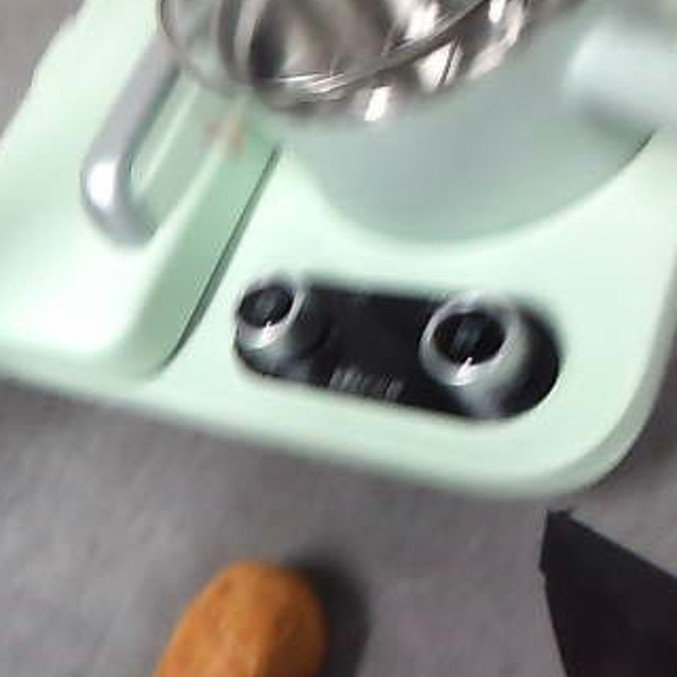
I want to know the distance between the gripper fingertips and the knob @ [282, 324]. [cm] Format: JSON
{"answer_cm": 24.4}
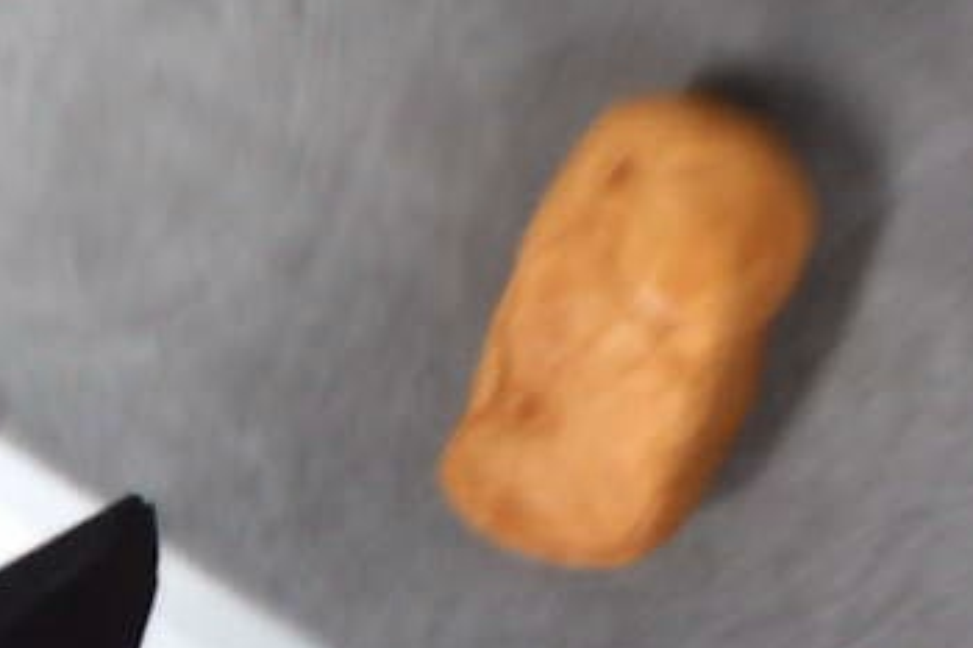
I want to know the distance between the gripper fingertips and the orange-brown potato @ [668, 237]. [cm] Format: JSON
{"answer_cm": 9.4}
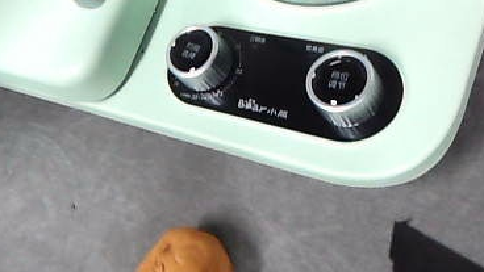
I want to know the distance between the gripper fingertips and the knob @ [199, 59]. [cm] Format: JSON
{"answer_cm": 20.6}
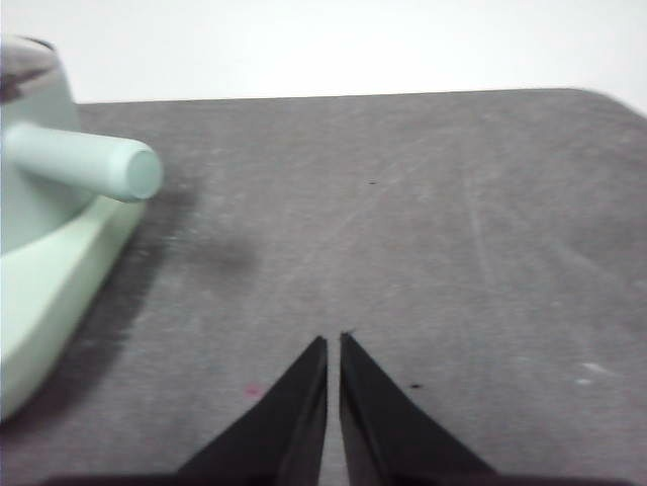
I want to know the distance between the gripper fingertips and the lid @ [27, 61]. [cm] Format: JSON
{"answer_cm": 26.4}
